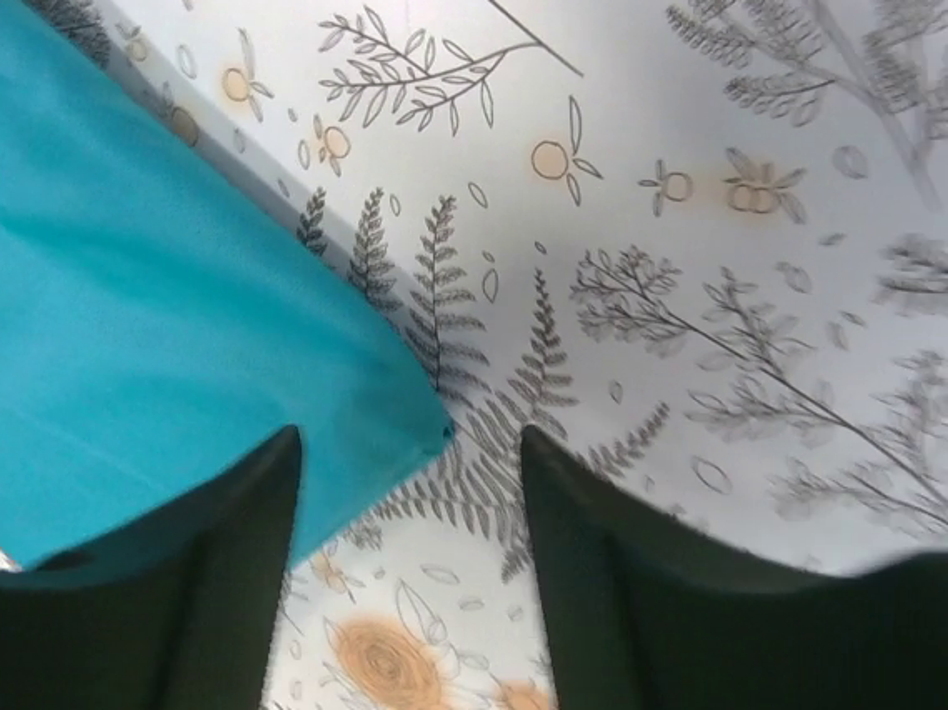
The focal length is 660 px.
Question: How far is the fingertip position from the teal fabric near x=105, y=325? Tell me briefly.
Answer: It's 11.3 cm.

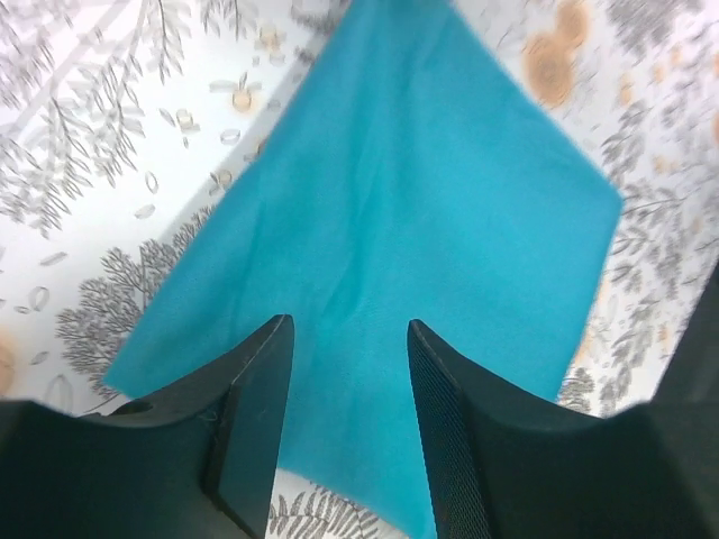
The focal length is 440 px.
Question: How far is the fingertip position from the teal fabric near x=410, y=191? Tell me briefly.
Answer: It's 8.8 cm.

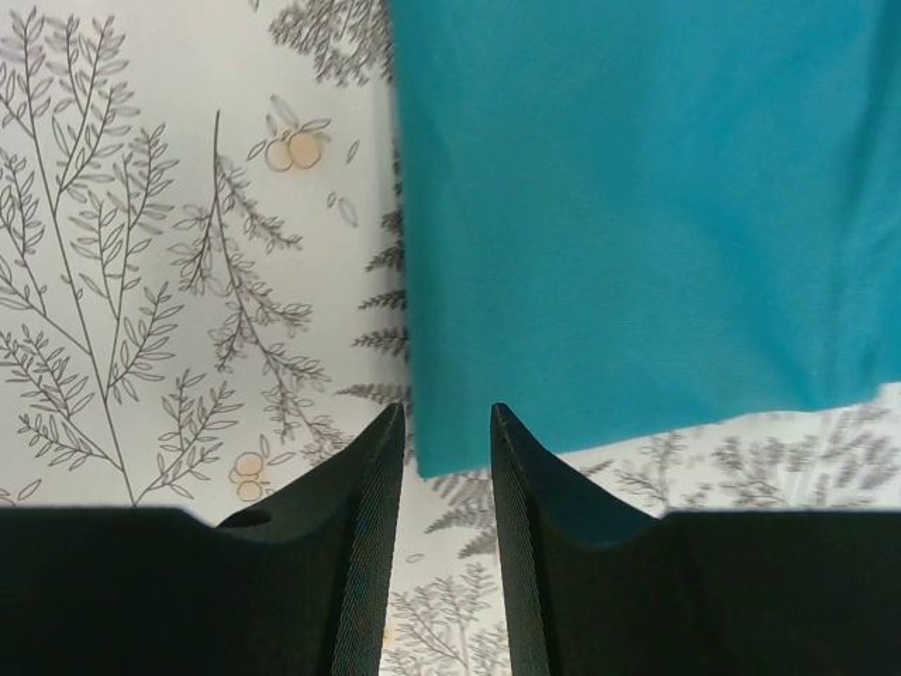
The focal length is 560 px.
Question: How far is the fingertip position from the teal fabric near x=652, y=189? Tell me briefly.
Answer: It's 10.3 cm.

